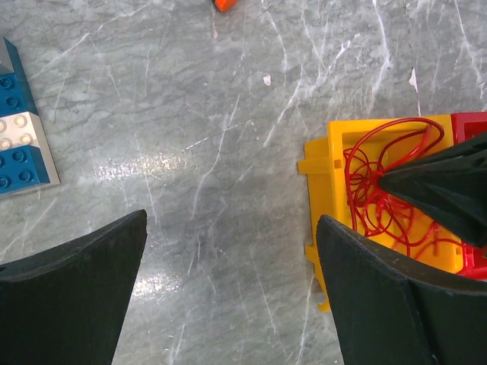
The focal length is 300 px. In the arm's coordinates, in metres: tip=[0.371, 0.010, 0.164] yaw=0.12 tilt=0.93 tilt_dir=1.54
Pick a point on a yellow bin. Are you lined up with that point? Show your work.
Yellow bin: at (327, 163)
Spot straight below the gripper: (208, 207)
Gap right in the picture ≈ 0.095 m
Gap up in the picture ≈ 0.040 m
Picture right, in the arm's axes = (cos(yaw), sin(yaw)) = (cos(0.12), sin(0.12)) = (0.993, 0.120)
Picture up, in the arm's axes = (-sin(yaw), cos(yaw)) = (-0.120, 0.993)
Move = gap right × picture right + gap up × picture up = 0.095 × (0.993, 0.120) + 0.040 × (-0.120, 0.993) = (0.090, 0.051) m
Goal = tip + move = (0.371, 0.010) + (0.090, 0.051) = (0.461, 0.061) m
Length of the move = √(0.090² + 0.051²) = 0.103 m
Lined up (within 0.02 m)? 0.103 ≥ 0.02, so no
